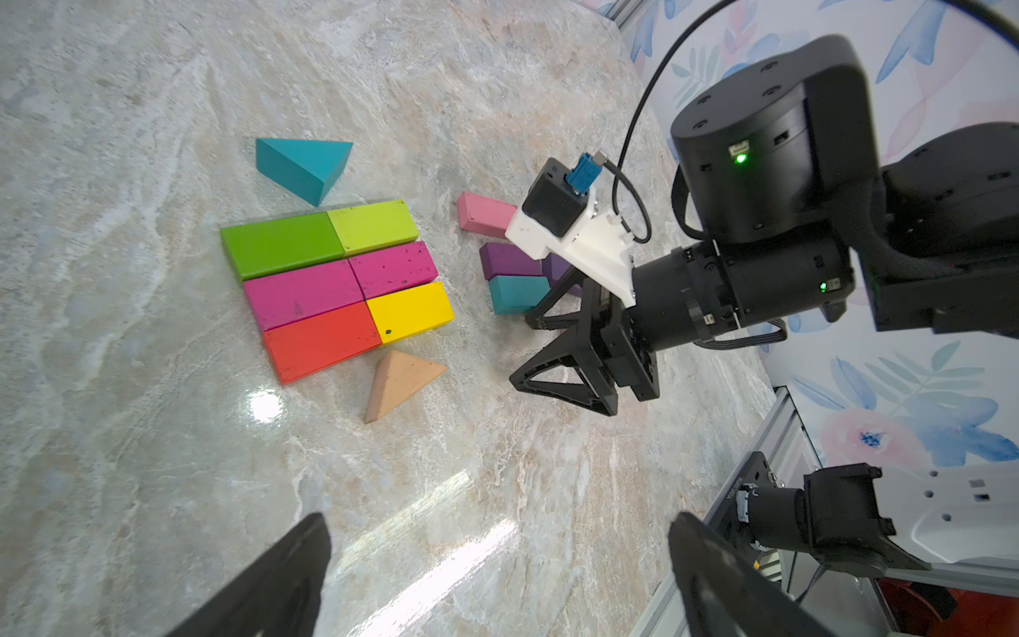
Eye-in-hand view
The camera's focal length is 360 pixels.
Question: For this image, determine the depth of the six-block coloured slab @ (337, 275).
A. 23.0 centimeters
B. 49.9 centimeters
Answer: A

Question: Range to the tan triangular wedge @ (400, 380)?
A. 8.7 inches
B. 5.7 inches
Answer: A

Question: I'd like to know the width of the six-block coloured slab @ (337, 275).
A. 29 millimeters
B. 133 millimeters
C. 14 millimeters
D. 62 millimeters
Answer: A

